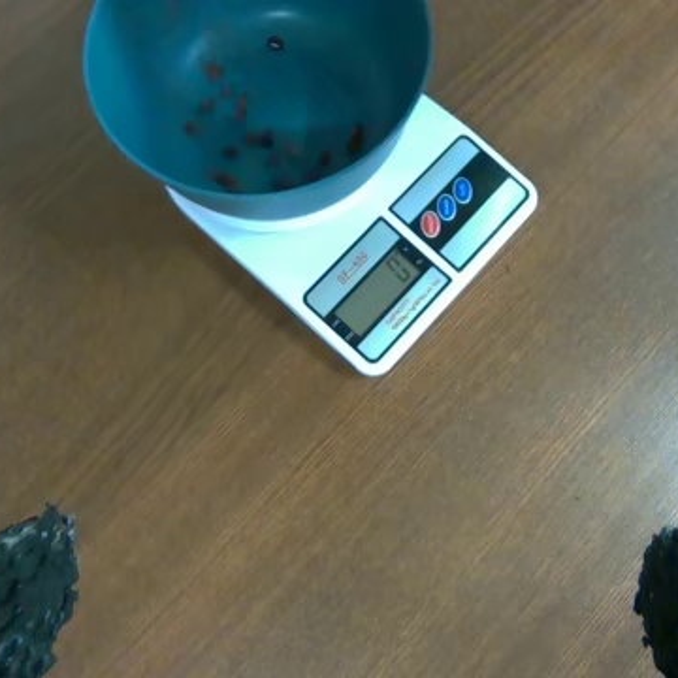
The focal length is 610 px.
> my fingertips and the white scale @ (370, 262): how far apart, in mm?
267 mm.
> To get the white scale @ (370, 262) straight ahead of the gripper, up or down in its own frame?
Down.
